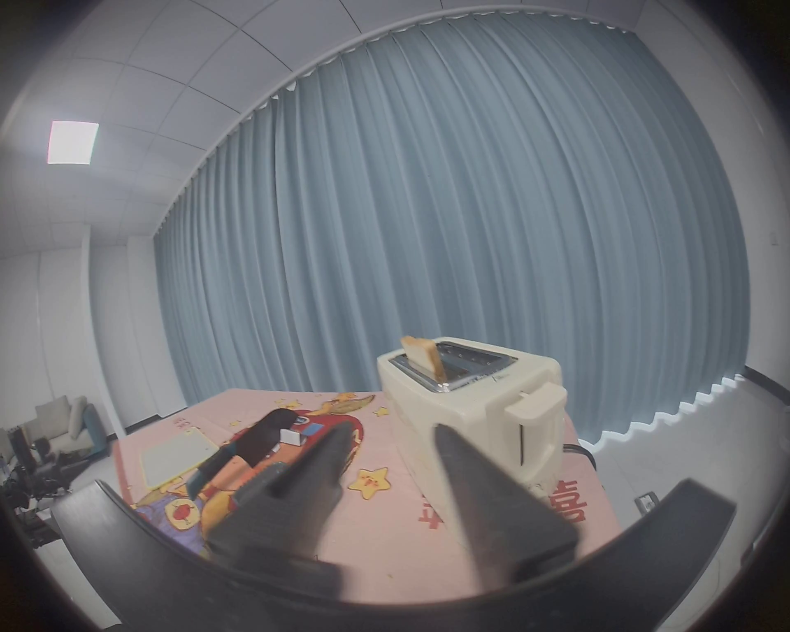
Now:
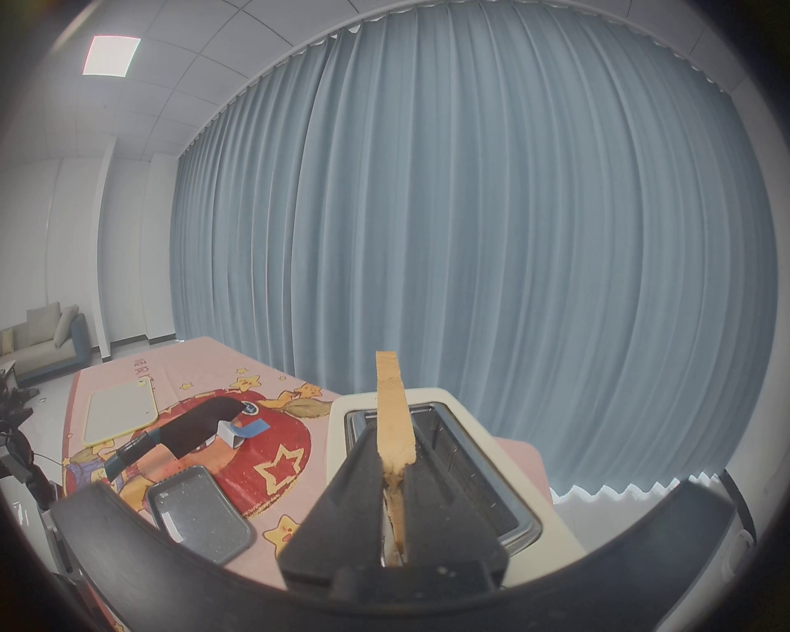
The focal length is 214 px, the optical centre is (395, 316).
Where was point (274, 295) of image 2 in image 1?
[281, 340]
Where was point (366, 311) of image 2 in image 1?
[369, 330]
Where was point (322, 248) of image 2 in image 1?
[317, 287]
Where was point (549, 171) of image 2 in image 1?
[487, 170]
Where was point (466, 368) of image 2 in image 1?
hidden
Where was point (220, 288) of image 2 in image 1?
[225, 349]
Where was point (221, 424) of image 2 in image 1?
[283, 431]
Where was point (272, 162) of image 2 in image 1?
[250, 222]
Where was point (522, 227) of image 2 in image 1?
[478, 223]
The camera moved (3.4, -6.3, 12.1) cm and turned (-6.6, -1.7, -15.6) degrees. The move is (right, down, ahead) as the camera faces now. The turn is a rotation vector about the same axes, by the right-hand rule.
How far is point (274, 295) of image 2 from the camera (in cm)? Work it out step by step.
Match in image 1: (281, 340)
Lens distortion: too large to triangulate
Depth by eye ≈ 118.5 cm
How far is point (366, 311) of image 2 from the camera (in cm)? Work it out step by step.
Match in image 1: (369, 330)
Lens distortion: small
With the camera's turn undone = (369, 330) rotated by (6.6, 1.7, 15.6) degrees = (376, 299)
Shift in y = 299 - 311 = -12 px
Pixels from centre = 299 - 316 = -17 px
Depth = (focal length × move down - pixels from centre × move ahead) / shift = (214 × (-6.3) - (-17) × 12.1) / (-12) = (-1348.2 - (-205.7)) / (-12) = -1142.5 / (-12) = 95.2 cm
